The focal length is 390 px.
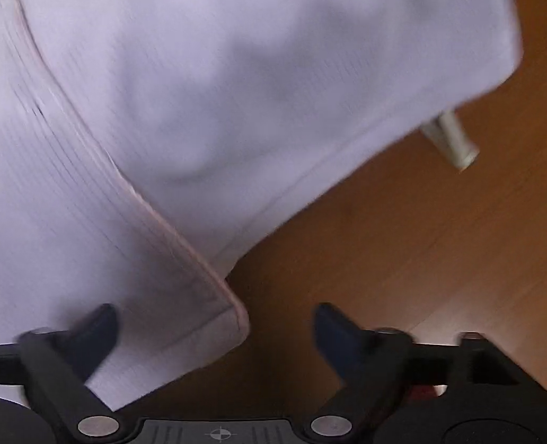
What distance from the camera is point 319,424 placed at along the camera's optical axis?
6.0cm

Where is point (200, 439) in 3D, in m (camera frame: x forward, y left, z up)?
(0.055, 0.010, -0.034)

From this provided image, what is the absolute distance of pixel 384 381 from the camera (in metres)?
0.07

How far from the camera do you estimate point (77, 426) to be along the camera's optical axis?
0.05 meters

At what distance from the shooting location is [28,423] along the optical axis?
0.05 metres

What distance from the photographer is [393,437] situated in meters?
0.06

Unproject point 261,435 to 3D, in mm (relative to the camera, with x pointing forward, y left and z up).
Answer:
(57, 1, -33)

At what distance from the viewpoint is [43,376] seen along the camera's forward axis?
6.5cm

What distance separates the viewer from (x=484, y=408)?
2.35 inches

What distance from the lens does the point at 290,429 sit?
0.06 m

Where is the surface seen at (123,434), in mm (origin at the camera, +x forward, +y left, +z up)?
(54, 23, -34)

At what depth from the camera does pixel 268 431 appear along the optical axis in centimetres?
5.9
